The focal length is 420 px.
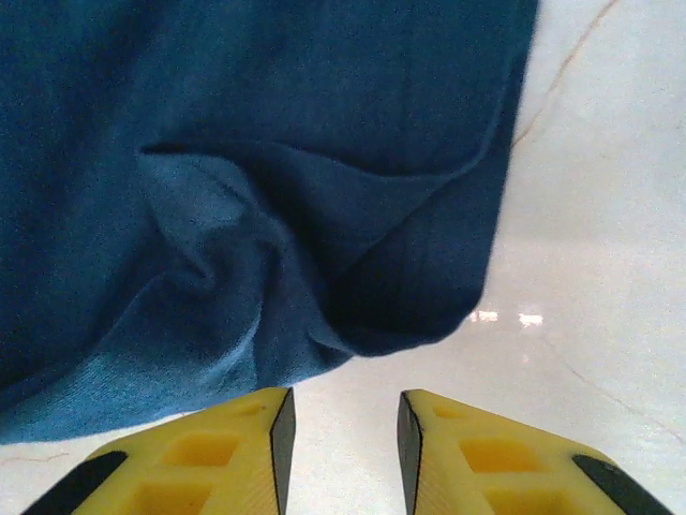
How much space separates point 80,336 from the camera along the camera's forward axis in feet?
0.52

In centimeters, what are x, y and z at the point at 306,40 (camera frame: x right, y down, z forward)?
(-0.9, -5.8, 11.2)

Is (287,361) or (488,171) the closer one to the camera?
(488,171)

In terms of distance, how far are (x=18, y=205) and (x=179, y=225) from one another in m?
0.07

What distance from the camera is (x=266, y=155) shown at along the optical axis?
0.12 meters

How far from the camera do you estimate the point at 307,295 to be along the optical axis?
0.415ft

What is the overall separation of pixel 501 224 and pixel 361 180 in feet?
0.14

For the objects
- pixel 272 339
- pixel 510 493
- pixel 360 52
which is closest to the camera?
pixel 510 493

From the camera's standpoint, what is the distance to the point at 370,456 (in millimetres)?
168

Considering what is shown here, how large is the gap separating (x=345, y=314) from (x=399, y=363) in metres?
0.03

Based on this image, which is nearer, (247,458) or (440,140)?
(247,458)

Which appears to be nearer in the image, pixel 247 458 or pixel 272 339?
pixel 247 458

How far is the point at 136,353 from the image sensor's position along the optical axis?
0.11m

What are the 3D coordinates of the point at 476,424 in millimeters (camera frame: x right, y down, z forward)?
(24, 29, 73)

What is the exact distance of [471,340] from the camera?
5.51 inches

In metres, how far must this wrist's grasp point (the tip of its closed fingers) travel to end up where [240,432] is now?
0.03

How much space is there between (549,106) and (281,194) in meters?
0.08

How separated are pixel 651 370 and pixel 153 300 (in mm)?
156

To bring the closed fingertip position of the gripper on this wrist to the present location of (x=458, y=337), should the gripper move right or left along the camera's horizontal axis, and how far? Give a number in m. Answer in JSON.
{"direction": "right", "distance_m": 0.038}

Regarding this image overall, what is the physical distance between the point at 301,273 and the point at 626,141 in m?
0.10

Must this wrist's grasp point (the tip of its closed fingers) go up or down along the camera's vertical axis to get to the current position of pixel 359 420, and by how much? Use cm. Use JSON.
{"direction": "down", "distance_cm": 2.9}

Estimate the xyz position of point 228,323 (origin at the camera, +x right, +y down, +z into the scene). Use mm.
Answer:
(-34, 20, 129)

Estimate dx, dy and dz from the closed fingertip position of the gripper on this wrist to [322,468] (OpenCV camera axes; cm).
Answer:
(-0.9, 5.5, 8.2)

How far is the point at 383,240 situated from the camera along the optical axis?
0.426 ft

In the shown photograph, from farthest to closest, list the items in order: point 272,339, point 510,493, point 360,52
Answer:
point 272,339
point 360,52
point 510,493

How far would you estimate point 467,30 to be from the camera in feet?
0.34

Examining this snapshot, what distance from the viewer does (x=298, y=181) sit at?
124 millimetres
